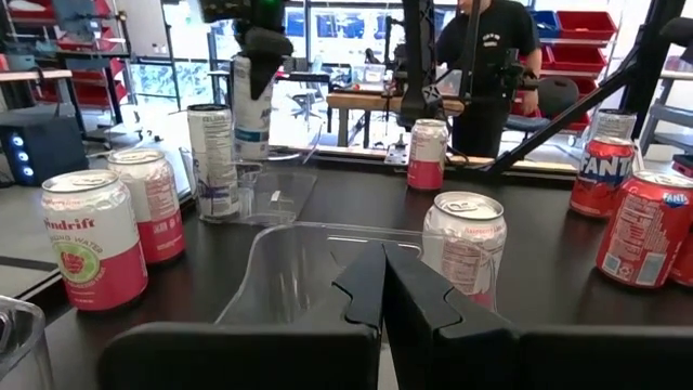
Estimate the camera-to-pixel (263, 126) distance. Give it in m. 0.54
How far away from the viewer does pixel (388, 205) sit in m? 0.62
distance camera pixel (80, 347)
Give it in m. 0.31
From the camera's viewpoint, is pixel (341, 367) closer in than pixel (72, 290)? Yes.
